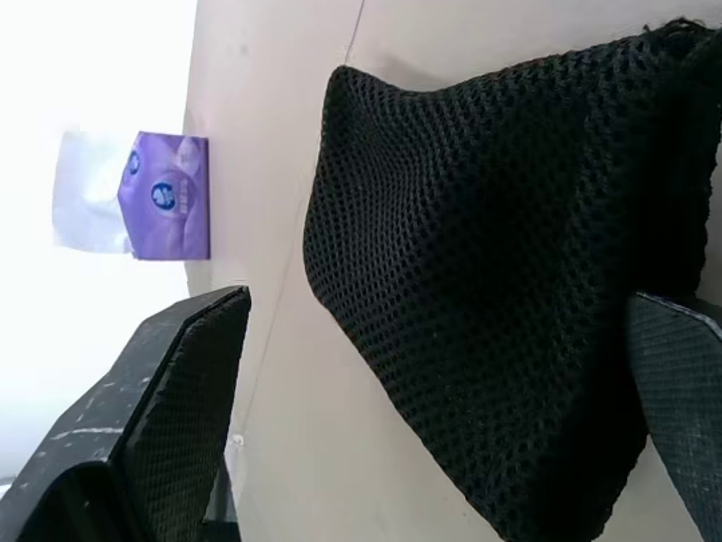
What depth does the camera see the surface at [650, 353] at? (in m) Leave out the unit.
0.084
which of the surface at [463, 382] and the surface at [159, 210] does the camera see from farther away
surface at [159, 210]
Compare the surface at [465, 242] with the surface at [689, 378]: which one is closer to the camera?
surface at [689, 378]
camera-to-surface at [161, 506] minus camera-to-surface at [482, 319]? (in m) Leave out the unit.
-0.047
